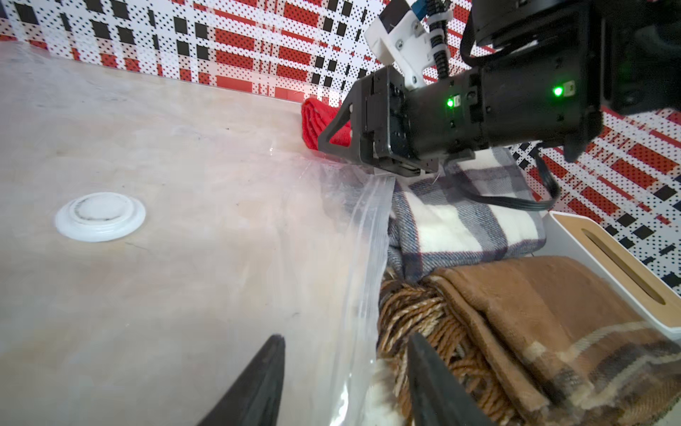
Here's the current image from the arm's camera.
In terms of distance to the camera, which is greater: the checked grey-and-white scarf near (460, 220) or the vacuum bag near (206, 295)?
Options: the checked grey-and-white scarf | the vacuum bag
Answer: the checked grey-and-white scarf
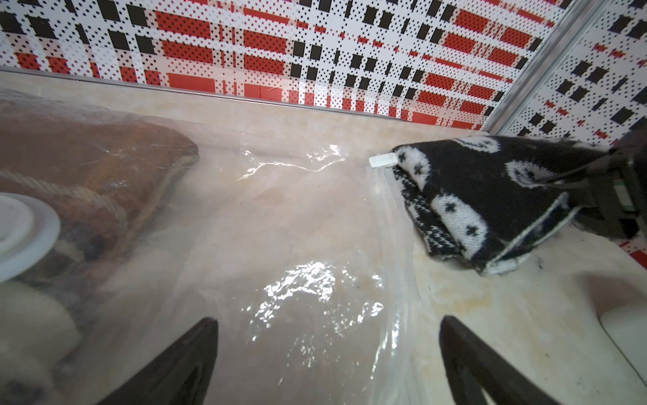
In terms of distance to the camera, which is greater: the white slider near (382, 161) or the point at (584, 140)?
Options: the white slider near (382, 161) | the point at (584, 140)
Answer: the point at (584, 140)
